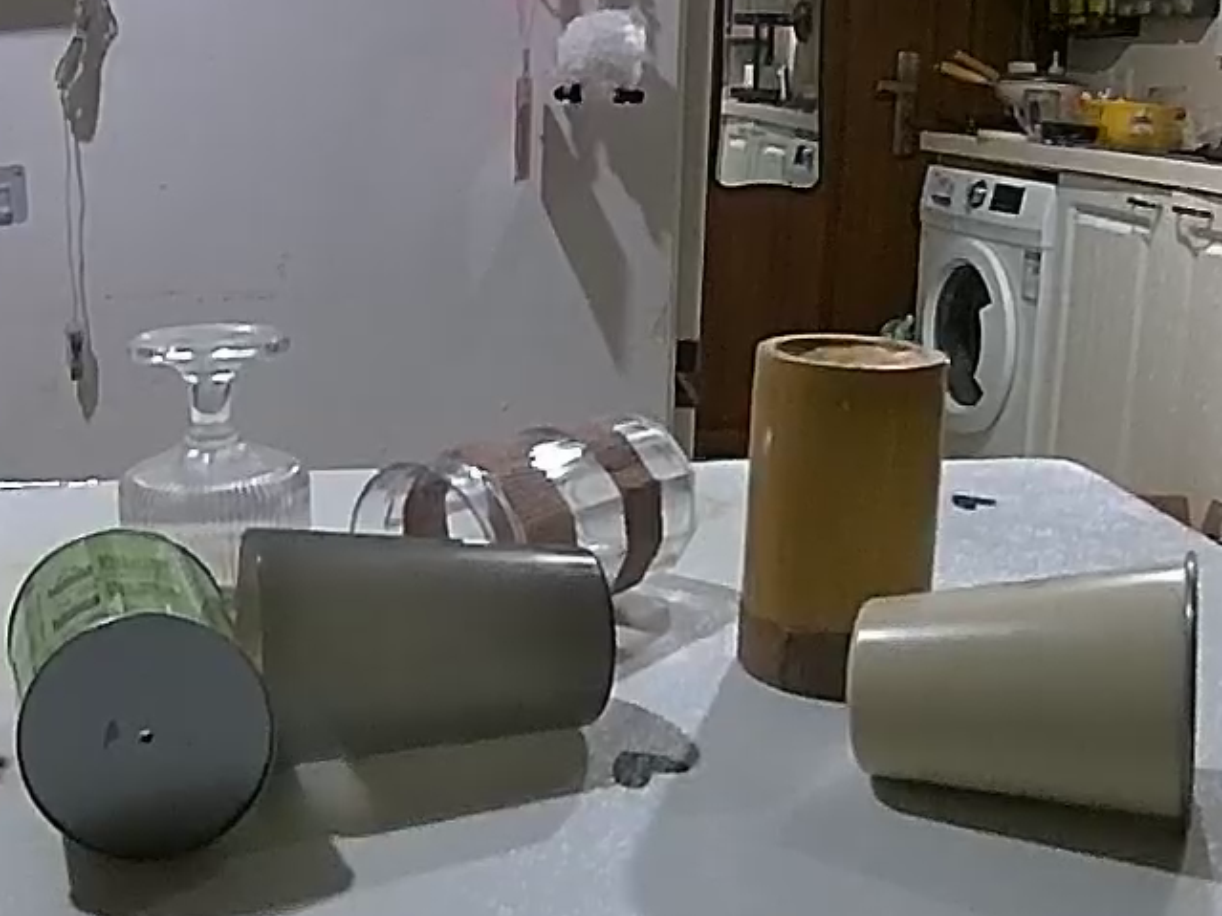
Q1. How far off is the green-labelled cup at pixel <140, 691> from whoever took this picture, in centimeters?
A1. 34.8 centimeters

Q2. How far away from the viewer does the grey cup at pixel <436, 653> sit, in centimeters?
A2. 40.8 centimeters

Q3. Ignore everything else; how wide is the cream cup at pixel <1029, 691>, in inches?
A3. 2.5 inches

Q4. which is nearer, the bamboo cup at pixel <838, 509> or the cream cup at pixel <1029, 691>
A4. The cream cup

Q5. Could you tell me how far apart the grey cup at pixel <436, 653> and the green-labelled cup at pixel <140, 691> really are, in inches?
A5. 3.6 inches

